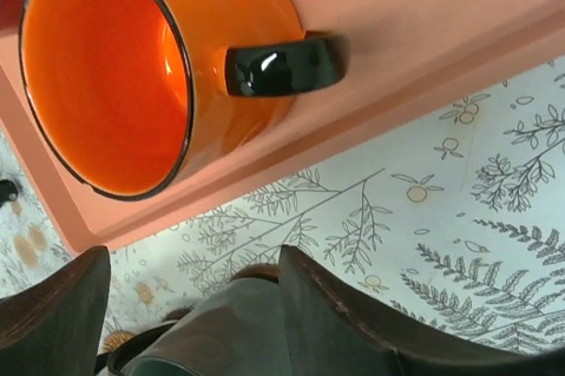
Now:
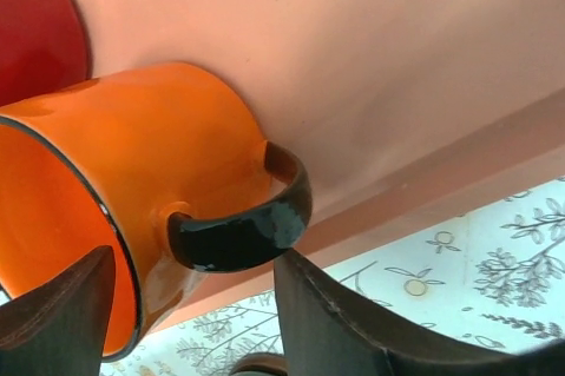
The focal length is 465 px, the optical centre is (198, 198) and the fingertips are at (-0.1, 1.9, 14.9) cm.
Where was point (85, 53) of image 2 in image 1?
out of view
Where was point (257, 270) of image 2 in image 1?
[264, 162]
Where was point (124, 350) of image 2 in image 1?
[153, 191]
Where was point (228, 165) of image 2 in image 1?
[273, 36]
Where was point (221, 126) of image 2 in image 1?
[272, 6]
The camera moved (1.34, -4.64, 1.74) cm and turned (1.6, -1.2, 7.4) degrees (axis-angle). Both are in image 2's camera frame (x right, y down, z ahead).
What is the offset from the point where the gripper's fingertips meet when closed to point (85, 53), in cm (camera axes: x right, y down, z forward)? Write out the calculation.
In image 1: out of view, so can't triangulate
Depth ≈ 21.2 cm
Right of the camera = (x − centre x) × depth / focal length = (85 − 198) × 21.2 / 465 = -5.2 cm
Down from the camera = (y − centre y) × depth / focal length = (53 − 198) × 21.2 / 465 = -6.6 cm
From the fingertips = (right, down, depth) − fingertips = (-5.2, -6.6, 21.2) − (-0.1, 1.9, 14.9) = (-5.1, -8.5, 6.3) cm
Between the fingers? no
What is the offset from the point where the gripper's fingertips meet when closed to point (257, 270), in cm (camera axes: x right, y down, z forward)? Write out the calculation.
In image 1: (264, 162)
Lens distortion: small
With the camera's turn undone = (264, 162) rotated by (-1.6, 1.2, -7.4) degrees = (269, 166)
Shift in y = 166 − 270 = -104 px
Pixels from centre = 166 − 198 = -32 px
Depth = (focal length × move down − pixels from centre × move ahead) / shift = (465 × (-4.64) − (-32) × 1.74) / (-104) = (-2157.6 − (-55.68)) / (-104) = -2101.92 / (-104) = 20.2 cm
Right of the camera = (x − centre x) × depth / focal length = (257 − 198) × 20.2 / 465 = 2.6 cm
Down from the camera = (y − centre y) × depth / focal length = (270 − 198) × 20.2 / 465 = 3.1 cm
From the fingertips = (right, down, depth) − fingertips = (2.6, 3.1, 20.2) − (-0.1, 1.9, 14.9) = (2.7, 1.2, 5.3) cm
Between the fingers? no
